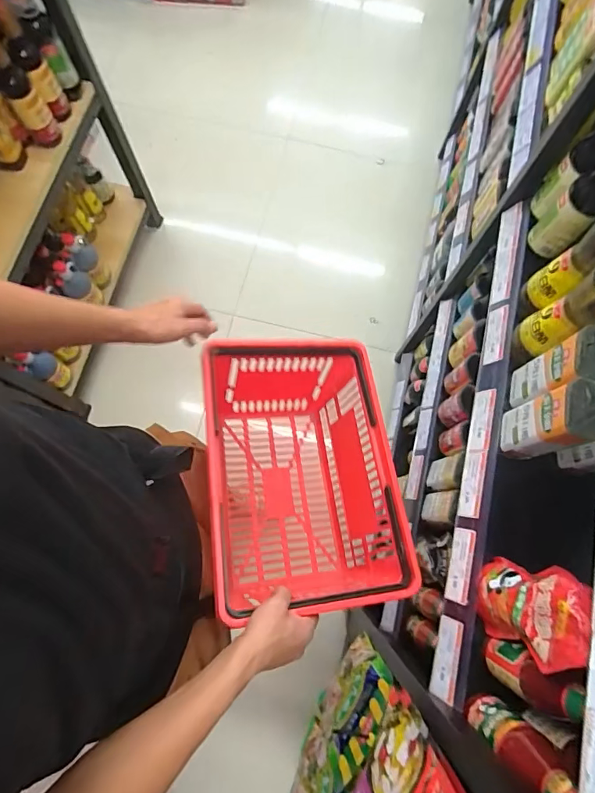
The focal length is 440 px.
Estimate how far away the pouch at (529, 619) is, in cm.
47.8
